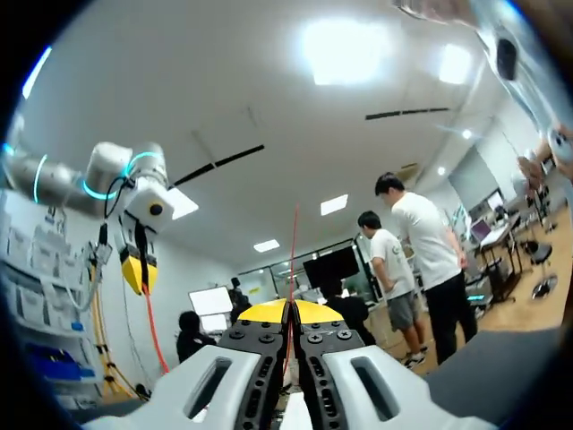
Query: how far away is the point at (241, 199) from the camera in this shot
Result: 271.6cm
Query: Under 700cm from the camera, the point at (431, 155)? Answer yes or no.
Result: yes
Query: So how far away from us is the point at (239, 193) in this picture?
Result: 257.6cm
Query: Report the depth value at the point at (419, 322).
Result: 127.8cm
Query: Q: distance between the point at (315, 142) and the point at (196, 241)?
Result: 298.6cm
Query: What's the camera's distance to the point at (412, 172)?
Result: 339.2cm
